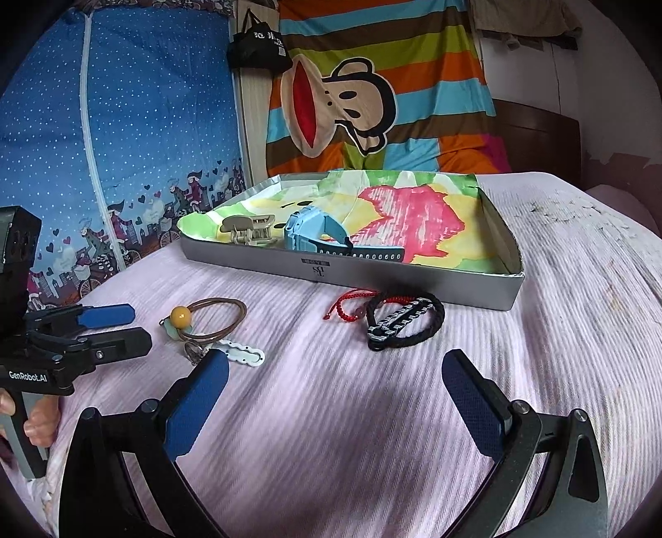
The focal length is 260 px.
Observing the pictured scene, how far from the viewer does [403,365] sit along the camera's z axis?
5.36 inches

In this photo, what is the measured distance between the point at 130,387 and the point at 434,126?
1.446m

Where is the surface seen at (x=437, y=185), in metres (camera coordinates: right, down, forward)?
(0.156, -0.140, 0.340)

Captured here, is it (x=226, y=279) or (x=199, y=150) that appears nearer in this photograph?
(x=226, y=279)

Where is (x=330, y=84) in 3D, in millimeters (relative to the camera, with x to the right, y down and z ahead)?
(-10, -1127, 1157)

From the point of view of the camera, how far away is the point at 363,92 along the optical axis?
1.171 m

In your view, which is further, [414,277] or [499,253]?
[499,253]

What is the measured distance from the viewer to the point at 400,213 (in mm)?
318

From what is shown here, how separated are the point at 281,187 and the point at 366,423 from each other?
0.418 m

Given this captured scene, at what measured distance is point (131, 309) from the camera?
17.6 centimetres

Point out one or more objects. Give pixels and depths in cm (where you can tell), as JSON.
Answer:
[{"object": "striped monkey blanket", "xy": [372, 104], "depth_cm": 118.1}, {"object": "small white clip", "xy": [241, 352], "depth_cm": 15.8}, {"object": "black braided bracelet", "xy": [408, 321]}, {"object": "red cord bracelet", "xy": [352, 306]}]

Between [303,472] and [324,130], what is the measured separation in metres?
1.378

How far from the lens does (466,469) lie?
0.260ft

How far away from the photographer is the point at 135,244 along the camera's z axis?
2.217 feet

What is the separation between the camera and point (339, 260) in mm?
187

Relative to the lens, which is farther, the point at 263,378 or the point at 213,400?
the point at 263,378

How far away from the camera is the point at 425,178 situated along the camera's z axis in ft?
1.150

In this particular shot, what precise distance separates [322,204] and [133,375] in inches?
12.58
